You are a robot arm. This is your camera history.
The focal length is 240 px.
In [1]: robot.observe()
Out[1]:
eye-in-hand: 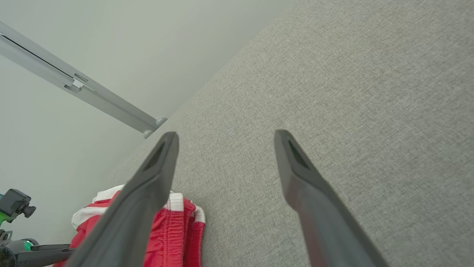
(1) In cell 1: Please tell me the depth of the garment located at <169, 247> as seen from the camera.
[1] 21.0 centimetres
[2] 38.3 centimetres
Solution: [1]
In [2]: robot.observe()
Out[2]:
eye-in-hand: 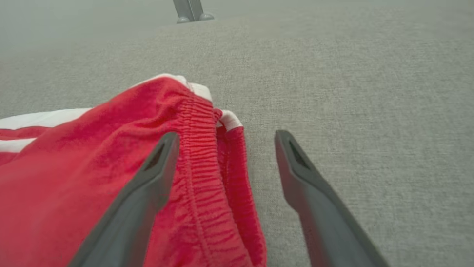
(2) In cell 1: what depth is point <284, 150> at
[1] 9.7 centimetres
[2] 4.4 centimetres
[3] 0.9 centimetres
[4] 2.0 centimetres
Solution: [1]
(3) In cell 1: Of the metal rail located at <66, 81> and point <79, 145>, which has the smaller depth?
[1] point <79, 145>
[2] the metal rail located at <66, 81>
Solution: [2]
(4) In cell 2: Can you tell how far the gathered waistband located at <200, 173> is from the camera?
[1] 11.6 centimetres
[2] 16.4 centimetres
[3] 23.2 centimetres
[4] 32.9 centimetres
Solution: [1]
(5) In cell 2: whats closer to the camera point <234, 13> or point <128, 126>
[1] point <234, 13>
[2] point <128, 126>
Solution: [2]
